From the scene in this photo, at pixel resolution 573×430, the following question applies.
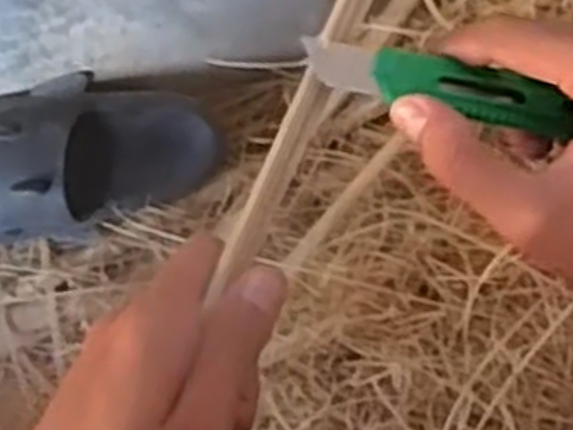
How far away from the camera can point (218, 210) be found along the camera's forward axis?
1039 mm

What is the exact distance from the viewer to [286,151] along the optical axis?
0.404 metres

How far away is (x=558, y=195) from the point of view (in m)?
0.390

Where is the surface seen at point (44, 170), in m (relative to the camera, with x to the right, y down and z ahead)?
(-0.206, -0.038, 0.927)

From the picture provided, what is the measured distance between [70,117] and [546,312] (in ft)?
1.424

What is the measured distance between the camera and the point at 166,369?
0.370m

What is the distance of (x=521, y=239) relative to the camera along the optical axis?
0.391 metres

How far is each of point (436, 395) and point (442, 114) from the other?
0.566m

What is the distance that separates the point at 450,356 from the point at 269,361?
0.150m

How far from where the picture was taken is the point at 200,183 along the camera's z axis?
1.053 meters

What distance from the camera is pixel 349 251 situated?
952 millimetres

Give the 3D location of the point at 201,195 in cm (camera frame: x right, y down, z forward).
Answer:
(-8.1, -1.8, 104.5)

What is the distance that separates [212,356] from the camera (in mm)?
379

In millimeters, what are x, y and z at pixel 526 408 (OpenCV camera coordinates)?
(198, 160, 933)

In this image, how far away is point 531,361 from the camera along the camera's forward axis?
92.2 centimetres

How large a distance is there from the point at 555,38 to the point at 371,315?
573 mm

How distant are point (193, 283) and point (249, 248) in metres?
0.024

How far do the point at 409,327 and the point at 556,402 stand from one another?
0.134 m
